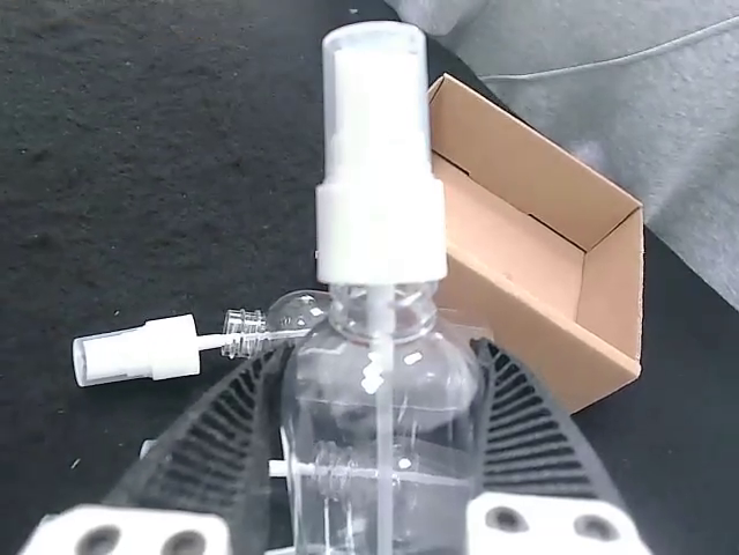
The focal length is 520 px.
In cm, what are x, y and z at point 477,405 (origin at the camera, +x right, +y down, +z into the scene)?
(2.3, 2.7, 10.6)

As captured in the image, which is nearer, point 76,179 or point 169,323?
point 169,323

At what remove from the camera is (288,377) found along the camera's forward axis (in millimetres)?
115

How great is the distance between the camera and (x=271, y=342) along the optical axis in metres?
0.201

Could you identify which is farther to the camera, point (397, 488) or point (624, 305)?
point (624, 305)

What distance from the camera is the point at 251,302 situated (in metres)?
0.232

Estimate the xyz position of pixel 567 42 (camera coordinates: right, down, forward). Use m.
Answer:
(0.147, -0.165, 0.380)

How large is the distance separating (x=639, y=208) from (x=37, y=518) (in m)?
0.334

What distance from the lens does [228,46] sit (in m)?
0.335

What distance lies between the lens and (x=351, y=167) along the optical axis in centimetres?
9.9

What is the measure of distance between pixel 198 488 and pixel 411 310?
1.91 inches

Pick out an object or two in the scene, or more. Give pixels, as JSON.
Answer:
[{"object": "clear bottle", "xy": [380, 415]}]

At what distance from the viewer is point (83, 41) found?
0.947 feet

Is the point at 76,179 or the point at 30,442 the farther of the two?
the point at 76,179

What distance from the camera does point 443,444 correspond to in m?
0.104

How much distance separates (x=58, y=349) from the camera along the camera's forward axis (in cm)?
19.0

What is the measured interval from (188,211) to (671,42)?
316mm
